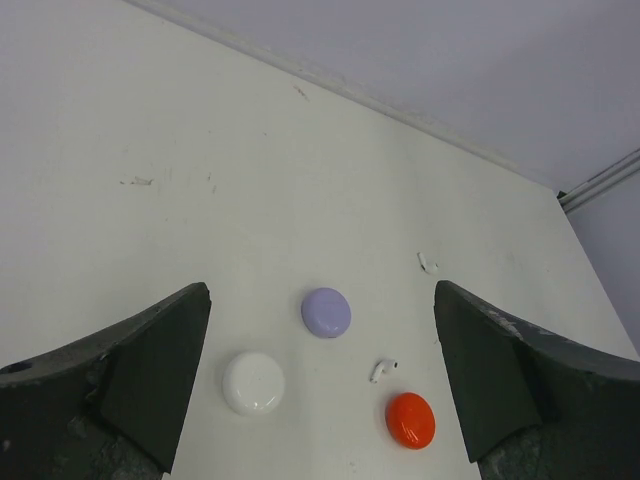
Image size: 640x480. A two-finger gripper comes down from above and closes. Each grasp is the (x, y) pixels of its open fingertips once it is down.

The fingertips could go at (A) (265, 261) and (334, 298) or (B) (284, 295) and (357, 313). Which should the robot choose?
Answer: B

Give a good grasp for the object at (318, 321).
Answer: [[302, 286], [344, 345]]

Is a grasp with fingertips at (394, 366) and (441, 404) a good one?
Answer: No

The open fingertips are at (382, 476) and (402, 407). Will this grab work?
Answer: No

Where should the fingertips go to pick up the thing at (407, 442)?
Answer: [[395, 384], [418, 463]]

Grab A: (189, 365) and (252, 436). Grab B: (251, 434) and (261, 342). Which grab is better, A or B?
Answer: B

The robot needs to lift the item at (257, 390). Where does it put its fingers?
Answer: [[230, 345], [273, 424]]

